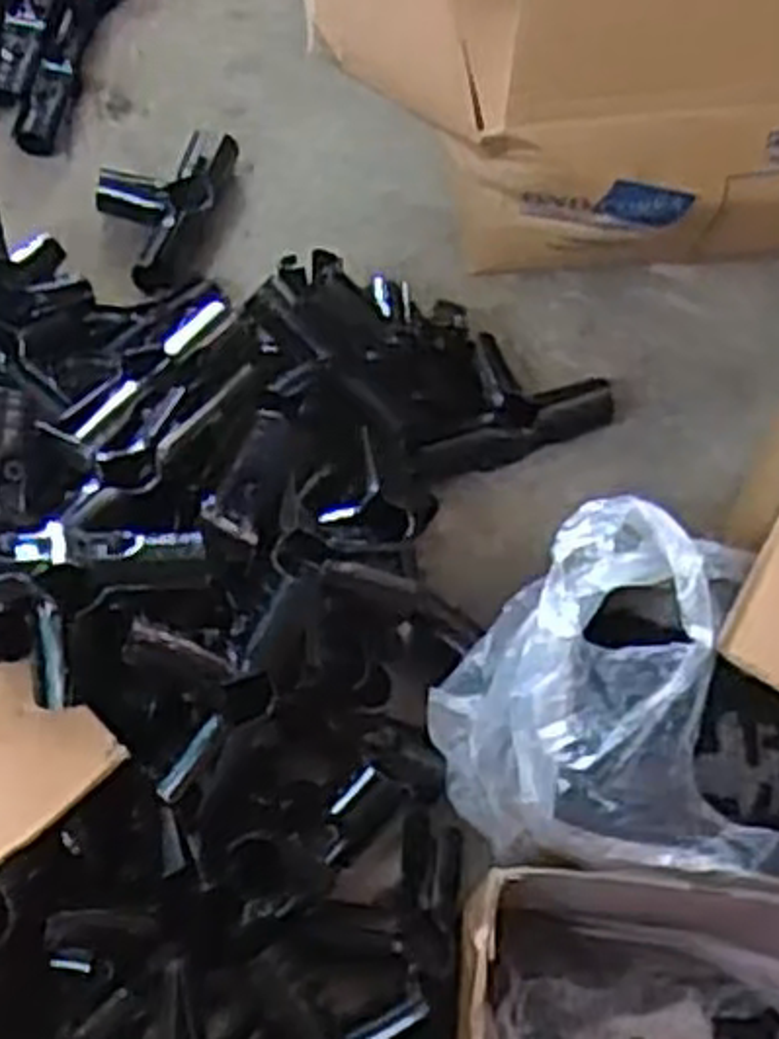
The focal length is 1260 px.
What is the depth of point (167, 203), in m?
0.880
